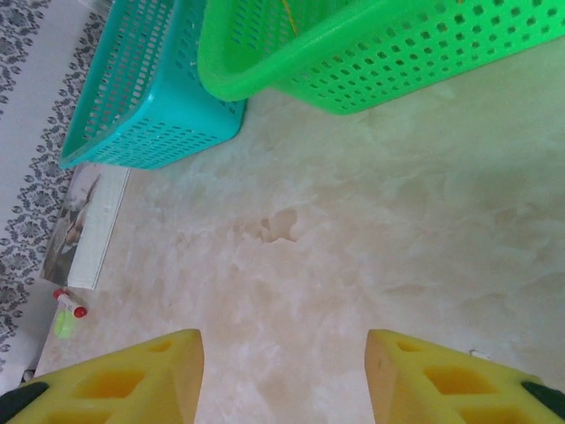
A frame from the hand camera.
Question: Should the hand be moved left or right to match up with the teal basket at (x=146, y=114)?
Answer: The teal basket at (x=146, y=114)? left.

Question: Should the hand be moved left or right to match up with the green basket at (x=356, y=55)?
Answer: The green basket at (x=356, y=55)? right.

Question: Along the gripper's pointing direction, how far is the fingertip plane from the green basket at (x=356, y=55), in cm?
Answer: The green basket at (x=356, y=55): 11.9 cm.

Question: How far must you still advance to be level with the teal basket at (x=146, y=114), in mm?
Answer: About 216 mm, forward only.

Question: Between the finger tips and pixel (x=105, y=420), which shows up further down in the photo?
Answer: In the photo, pixel (x=105, y=420) appears further down.

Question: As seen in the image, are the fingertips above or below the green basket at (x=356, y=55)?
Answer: The fingertips appear below the green basket at (x=356, y=55) in the image.

